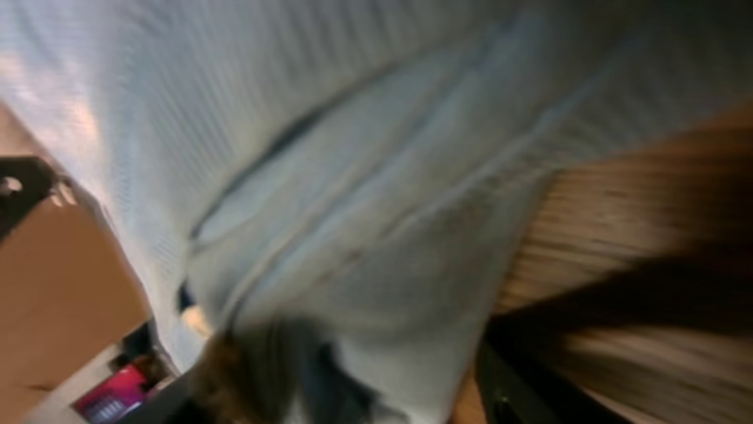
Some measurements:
The grey garment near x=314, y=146: left or right of the hand?
=> Left
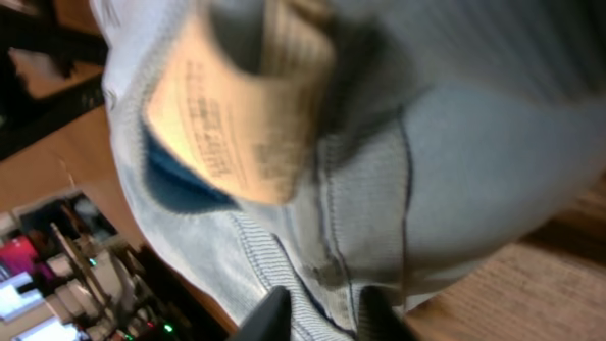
The grey garment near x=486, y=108: left or right of the hand?
=> Right
